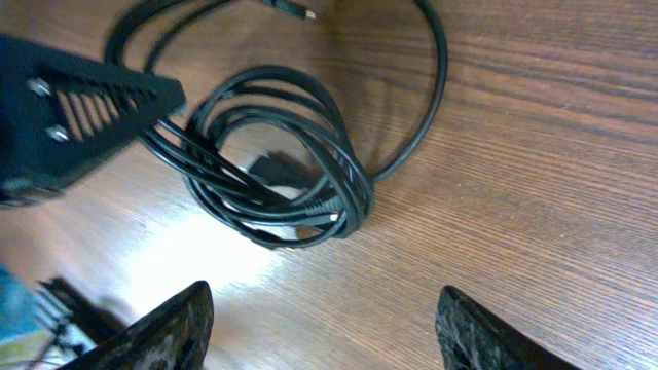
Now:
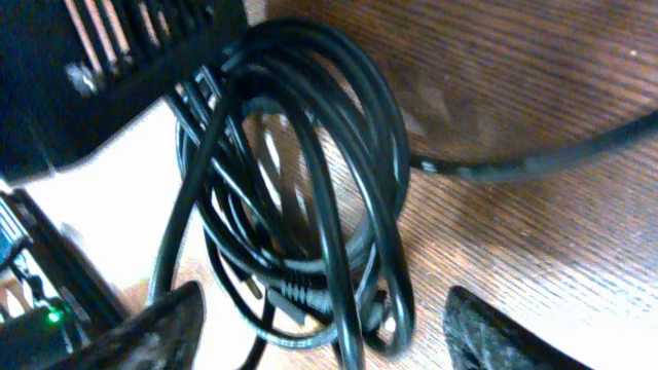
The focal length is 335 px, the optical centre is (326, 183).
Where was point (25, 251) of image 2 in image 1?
[69, 323]
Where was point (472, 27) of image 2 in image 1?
[370, 122]
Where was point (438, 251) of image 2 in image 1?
[377, 231]
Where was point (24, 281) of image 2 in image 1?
[68, 350]
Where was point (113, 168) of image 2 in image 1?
[160, 235]
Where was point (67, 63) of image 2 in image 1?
moved
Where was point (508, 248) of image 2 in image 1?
[407, 219]
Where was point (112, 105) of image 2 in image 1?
moved
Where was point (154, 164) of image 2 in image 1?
[196, 225]
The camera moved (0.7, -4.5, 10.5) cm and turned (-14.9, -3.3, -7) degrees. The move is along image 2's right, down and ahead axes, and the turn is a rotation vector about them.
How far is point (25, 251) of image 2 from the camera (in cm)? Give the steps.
Match in image 1: (69, 323)
Lens distortion: small
Without the rotation = (69, 323) rotated by (14.9, 3.3, 7) degrees = (103, 198)
Disparity in x = 103 − 25 = 78 px
Pixels from centre = 103 − 326 = -223 px
Depth = (focal length × move right − pixels from centre × move ahead) / disparity = (335 × 0.7 − (-223) × 10.5) / 78 = (234.5 − (-2341.5)) / 78 = 2576 / 78 = 33.0 cm
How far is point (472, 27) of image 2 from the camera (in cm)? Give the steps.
Match in image 1: (370, 122)
Lens distortion: small
Without the rotation = (370, 122) rotated by (14.9, 3.3, 7) degrees = (408, 32)
Disparity in x = 408 − 472 = -64 px
Pixels from centre = 408 − 326 = 82 px
Depth = (focal length × move right − pixels from centre × move ahead) / disparity = (335 × 0.7 − 82 × 10.5) / (-64) = (234.5 − 861) / (-64) = -626.5 / (-64) = 9.8 cm
